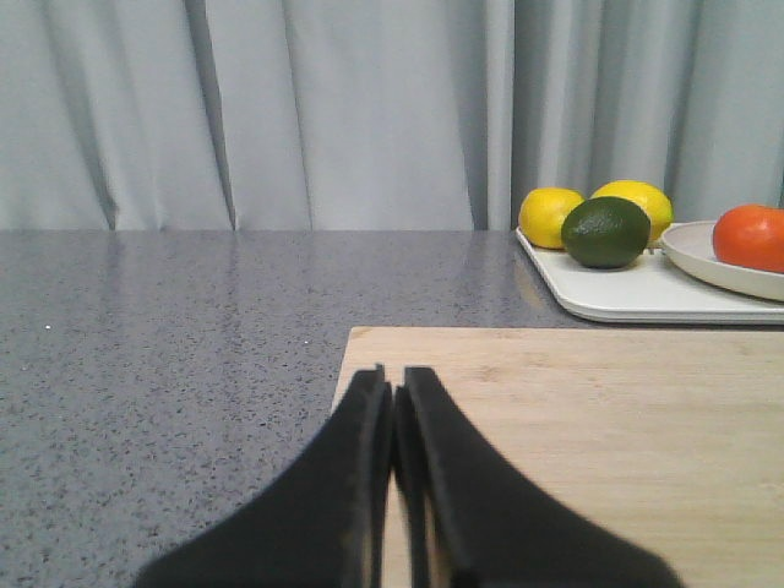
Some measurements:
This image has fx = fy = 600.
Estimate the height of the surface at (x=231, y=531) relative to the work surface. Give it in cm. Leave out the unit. 12.4
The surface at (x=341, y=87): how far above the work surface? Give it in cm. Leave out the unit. 16.0
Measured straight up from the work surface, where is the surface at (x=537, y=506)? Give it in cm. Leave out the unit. 12.2
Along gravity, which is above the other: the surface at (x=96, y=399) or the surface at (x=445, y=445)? surface at (x=445, y=445)
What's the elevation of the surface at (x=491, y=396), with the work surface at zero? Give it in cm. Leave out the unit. 1.6
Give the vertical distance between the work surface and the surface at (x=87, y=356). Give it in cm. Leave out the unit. 0.0
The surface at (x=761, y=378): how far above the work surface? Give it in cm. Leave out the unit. 1.6
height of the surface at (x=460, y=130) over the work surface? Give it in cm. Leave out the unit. 11.4
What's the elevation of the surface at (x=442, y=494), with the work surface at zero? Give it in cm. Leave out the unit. 12.1
